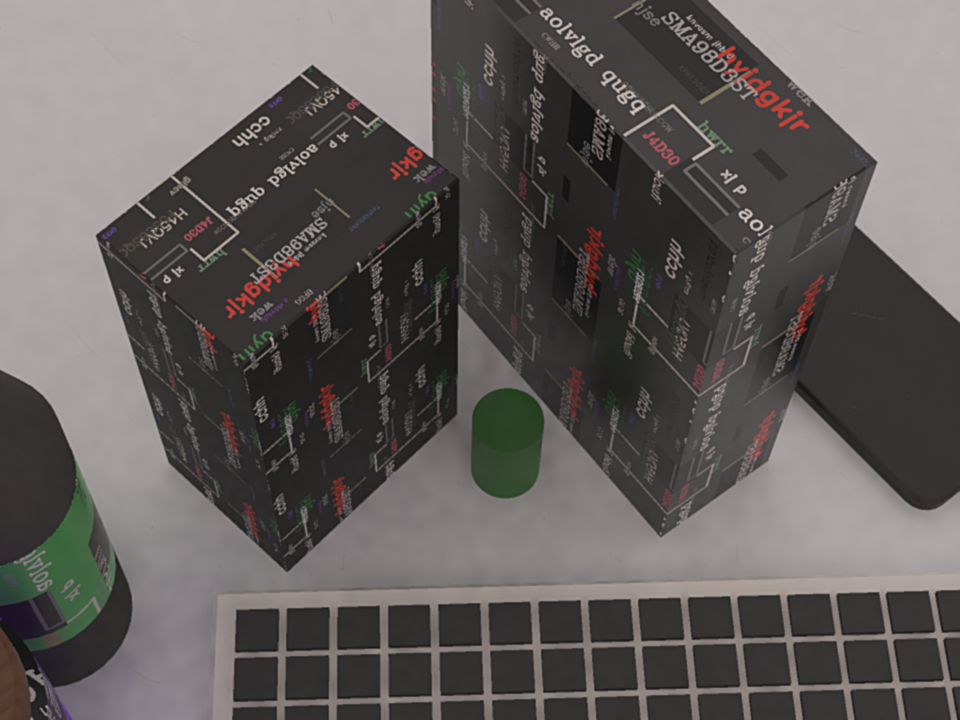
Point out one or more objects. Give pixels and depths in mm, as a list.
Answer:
- cylinder (506, 442): 655 mm

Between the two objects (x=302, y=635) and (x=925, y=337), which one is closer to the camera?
(x=302, y=635)

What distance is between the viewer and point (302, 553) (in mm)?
671

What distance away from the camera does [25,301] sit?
731 mm

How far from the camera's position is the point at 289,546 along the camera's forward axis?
655 millimetres

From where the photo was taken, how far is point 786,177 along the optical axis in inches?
20.32

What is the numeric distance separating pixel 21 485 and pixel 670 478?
9.43 inches

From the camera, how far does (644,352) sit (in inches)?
23.48

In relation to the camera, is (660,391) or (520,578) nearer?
(660,391)

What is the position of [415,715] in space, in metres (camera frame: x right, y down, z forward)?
(-0.024, 0.130, 0.627)

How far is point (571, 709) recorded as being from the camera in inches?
24.78

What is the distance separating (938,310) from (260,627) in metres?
0.313

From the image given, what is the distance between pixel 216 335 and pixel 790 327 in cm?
19.5

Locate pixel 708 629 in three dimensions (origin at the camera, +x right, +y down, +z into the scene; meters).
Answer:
(0.086, 0.101, 0.646)

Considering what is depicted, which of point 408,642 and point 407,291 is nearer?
point 407,291

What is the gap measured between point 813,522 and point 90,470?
29.1 cm

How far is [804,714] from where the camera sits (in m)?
0.630

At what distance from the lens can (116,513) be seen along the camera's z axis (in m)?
0.684
